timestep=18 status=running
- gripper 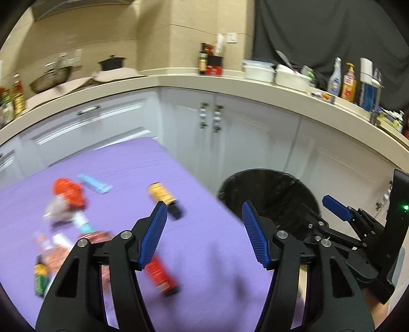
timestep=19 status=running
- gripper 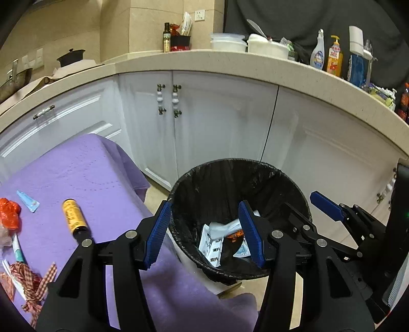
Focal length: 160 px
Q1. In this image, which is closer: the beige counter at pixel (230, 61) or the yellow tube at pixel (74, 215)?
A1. the yellow tube

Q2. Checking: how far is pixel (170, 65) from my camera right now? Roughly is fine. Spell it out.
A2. sixteen inches

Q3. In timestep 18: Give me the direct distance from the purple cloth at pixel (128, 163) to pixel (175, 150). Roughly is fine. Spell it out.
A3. twenty-four inches

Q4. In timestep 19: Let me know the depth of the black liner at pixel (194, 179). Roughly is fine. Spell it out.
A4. thirteen inches

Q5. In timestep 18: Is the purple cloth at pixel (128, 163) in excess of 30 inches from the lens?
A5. no

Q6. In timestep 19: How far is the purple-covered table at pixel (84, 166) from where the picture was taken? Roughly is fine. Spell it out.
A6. nine inches

